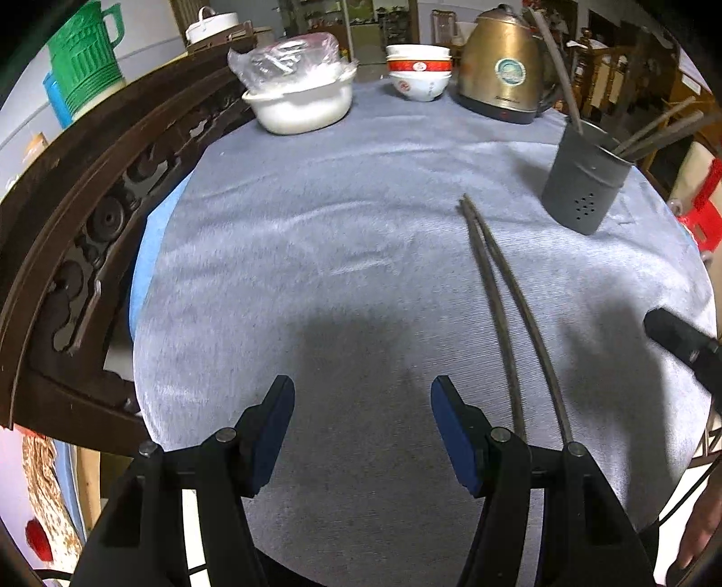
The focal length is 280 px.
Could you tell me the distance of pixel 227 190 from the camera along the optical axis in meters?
0.293

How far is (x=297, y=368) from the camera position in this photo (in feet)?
0.576

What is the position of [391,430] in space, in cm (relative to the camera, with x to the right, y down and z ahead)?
(1.8, 7.0, 15.1)

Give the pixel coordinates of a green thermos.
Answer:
[86,58]

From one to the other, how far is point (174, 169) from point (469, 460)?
52.8 centimetres

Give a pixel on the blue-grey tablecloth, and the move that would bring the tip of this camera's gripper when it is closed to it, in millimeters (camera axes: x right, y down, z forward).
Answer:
[316,233], offset (-38, -101, 102)

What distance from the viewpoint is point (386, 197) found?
249 millimetres

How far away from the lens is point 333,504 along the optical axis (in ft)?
0.428

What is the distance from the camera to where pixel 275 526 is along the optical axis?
0.124 m

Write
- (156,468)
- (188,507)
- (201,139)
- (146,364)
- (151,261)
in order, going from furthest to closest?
1. (201,139)
2. (151,261)
3. (146,364)
4. (188,507)
5. (156,468)

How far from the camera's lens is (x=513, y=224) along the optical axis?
216mm

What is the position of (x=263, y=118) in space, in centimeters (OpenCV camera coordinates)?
(-14.7, -29.2, 33.0)

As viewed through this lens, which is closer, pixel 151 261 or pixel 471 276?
pixel 471 276

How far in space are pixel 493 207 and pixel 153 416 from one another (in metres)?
0.352

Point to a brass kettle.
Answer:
[501, 67]

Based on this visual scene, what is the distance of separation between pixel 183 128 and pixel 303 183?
1.048ft

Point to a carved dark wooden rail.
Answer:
[91,226]

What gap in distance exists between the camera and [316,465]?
0.144m

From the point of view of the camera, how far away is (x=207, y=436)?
0.155 m

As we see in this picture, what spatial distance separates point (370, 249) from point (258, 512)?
0.207 meters

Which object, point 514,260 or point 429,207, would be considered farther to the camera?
point 429,207

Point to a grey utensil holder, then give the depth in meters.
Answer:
(581, 189), 0.173 meters
